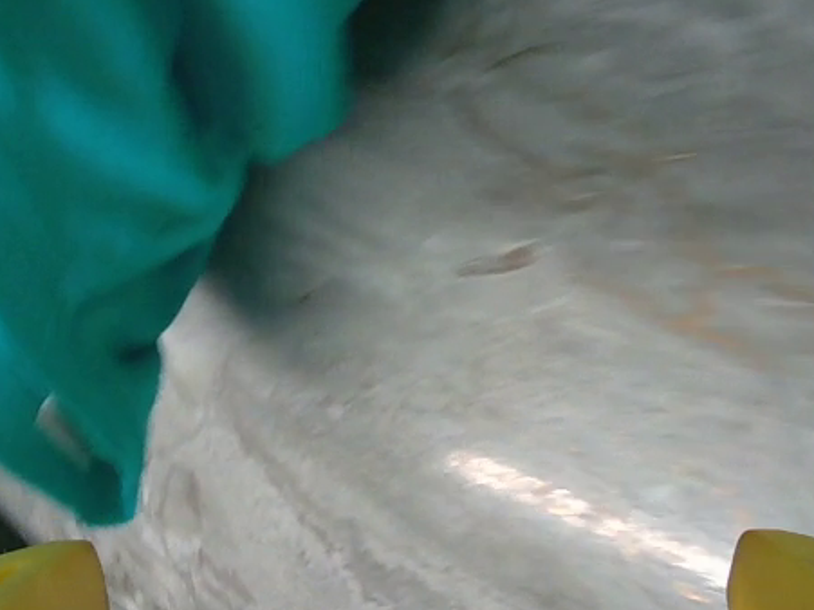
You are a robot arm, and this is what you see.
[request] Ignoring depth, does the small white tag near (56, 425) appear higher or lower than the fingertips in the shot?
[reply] Higher
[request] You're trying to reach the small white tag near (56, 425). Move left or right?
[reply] left
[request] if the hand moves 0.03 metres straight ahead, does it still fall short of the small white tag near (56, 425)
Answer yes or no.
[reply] Yes
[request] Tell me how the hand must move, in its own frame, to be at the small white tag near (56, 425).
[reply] 0.093 metres left, 0.035 metres down, 0.083 metres forward
